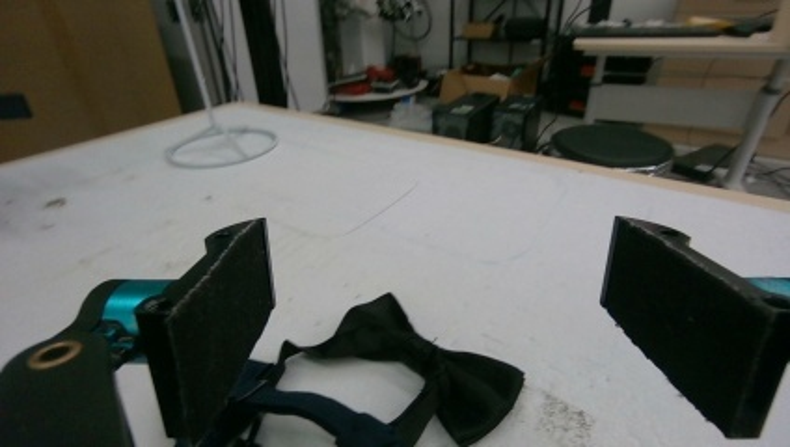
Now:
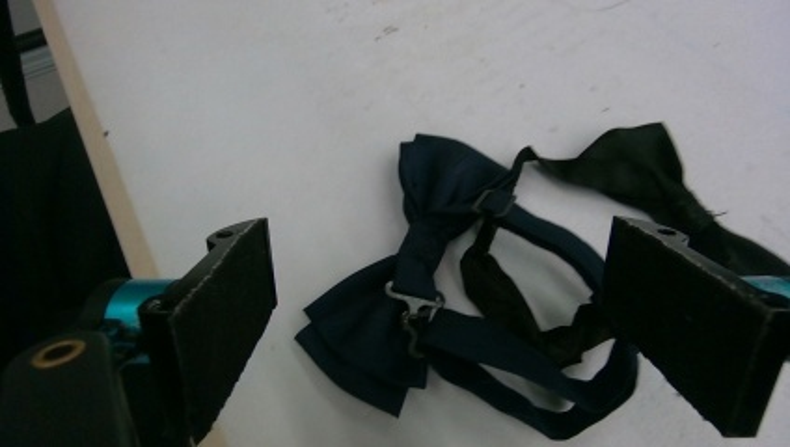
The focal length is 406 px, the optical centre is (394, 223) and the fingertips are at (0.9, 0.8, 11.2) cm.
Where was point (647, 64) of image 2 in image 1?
[383, 259]
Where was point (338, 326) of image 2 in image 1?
out of view
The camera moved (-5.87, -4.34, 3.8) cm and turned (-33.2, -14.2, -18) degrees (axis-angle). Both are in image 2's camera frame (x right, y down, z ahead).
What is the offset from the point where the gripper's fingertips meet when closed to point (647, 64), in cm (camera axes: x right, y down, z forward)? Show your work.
Same point in image 1: (383, 259)
Lens distortion: small
With the camera's turn undone = (383, 259) rotated by (33.2, 14.2, 18) degrees = (521, 19)
Shift in x = 521 - 647 = -126 px
Pixels from centre = 521 - 394 = 127 px
Depth = (focal length * move right - pixels from centre * move ahead) / shift = (406 * (-5.87) - 127 * 3.8) / (-126) = (-2383.22 - 482.6) / (-126) = -2865.82 / (-126) = 22.7 cm
Right of the camera: about 14.3 cm
Down from the camera: about -9.0 cm
Offset = (right, down, depth) - fingertips = (14.3, -9.0, 22.7) - (0.9, 0.8, 11.2) = (13.4, -9.8, 11.5) cm
Between the fingers? no
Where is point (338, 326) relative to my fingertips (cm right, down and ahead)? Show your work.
Same point in image 1: out of view, so can't triangulate
Depth by eye: about 15.1 cm
Right of the camera = (x - centre x) * depth / focal length = (338 - 394) * 15.1 / 406 = -2.1 cm
Down from the camera = (y - centre y) * depth / focal length = (326 - 223) * 15.1 / 406 = 3.8 cm
Offset = (right, down, depth) - fingertips = (-2.1, 3.8, 15.1) - (0.9, 0.8, 11.2) = (-3.0, 3.0, 3.9) cm
Between the fingers? no
